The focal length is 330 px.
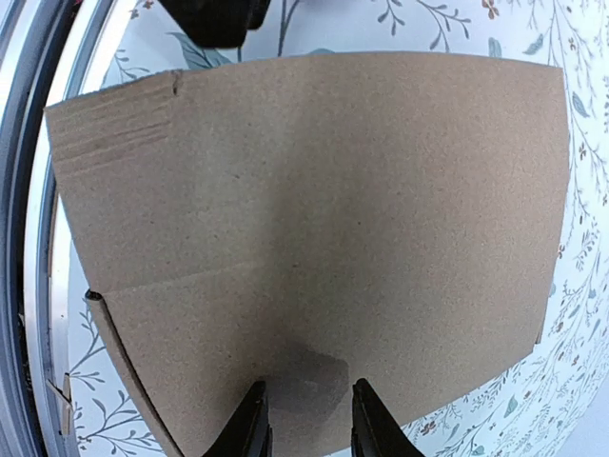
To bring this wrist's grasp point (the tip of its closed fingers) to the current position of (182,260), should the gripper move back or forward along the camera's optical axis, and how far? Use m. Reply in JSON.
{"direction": "back", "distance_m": 0.017}

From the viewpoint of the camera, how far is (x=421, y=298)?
0.100 m

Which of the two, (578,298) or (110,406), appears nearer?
(110,406)

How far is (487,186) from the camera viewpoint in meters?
0.097

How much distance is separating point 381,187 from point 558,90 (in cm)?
9.8

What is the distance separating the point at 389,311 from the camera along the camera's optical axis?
0.097 meters

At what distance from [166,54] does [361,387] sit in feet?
0.446

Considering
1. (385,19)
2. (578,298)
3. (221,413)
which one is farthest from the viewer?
(578,298)

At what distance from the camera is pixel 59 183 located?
6.4cm

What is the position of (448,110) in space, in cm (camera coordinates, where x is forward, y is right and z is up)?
(8.6, 4.2, 3.4)

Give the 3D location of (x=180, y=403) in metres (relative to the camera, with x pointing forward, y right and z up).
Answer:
(0.086, -0.039, -0.055)

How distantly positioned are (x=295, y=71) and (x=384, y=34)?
86mm

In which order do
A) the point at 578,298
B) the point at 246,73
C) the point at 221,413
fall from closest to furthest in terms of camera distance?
the point at 246,73, the point at 221,413, the point at 578,298

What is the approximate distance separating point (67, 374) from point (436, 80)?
225 mm

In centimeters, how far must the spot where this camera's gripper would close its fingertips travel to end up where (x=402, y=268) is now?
4.9

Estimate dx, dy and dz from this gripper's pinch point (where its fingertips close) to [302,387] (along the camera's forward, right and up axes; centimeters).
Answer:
(0.3, -0.2, 0.1)

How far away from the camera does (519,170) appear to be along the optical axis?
100 millimetres

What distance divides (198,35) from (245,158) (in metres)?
0.041

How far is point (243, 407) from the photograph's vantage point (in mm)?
74

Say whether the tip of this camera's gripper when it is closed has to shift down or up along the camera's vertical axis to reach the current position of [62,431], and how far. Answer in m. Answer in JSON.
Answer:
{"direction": "down", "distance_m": 0.087}

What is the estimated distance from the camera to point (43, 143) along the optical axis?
0.375ft

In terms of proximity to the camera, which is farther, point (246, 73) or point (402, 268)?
point (402, 268)

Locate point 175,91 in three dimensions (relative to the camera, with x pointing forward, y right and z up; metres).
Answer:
(0.067, -0.030, 0.031)

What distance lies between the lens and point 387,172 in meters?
0.086

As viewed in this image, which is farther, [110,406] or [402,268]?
[110,406]

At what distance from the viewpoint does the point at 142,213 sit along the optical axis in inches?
2.80

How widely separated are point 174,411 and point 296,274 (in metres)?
0.061
